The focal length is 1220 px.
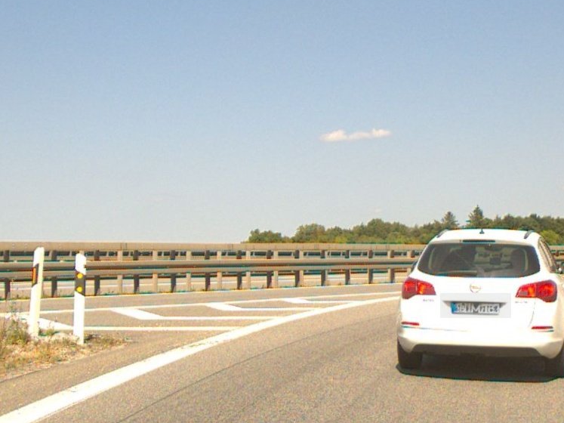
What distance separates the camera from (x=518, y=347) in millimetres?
11539

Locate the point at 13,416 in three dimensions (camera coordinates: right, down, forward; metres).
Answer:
(-2.03, 1.48, 9.25)

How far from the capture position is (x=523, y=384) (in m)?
11.8

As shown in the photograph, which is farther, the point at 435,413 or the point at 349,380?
the point at 349,380

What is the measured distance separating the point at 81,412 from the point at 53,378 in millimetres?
2052

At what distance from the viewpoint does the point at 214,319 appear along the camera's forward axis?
759 inches

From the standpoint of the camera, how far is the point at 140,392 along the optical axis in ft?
35.3

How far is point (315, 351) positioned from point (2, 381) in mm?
4495

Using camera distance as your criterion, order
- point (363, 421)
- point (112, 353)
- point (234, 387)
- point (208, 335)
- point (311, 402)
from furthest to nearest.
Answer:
point (208, 335), point (112, 353), point (234, 387), point (311, 402), point (363, 421)

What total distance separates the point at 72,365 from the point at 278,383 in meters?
2.29

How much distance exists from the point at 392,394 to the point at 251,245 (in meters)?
21.5

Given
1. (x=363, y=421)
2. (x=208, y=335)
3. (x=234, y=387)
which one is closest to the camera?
(x=363, y=421)

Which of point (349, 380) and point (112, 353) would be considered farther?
point (112, 353)

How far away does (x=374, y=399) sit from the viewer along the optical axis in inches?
437

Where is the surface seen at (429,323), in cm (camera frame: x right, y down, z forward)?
(144, 104, 1186)

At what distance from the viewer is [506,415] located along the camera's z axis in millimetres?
10033

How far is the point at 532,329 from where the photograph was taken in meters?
11.5

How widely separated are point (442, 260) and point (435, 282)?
22 cm

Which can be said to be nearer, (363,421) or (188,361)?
(363,421)

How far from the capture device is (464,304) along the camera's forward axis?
11754 millimetres

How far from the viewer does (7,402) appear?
395 inches

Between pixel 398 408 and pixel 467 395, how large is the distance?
1287 mm

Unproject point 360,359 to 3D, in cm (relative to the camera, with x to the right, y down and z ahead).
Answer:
(89, 160, 1383)
